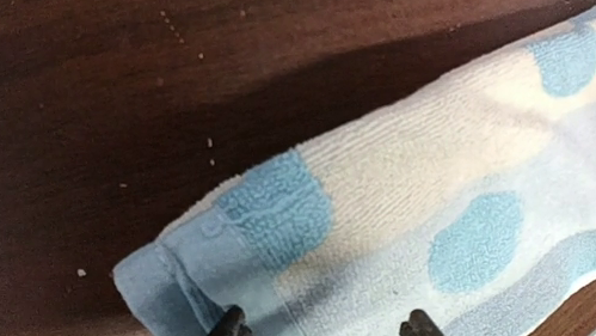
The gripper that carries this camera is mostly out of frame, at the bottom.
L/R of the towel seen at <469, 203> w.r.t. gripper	Right.
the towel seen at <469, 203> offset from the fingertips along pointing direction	3.8 centimeters.
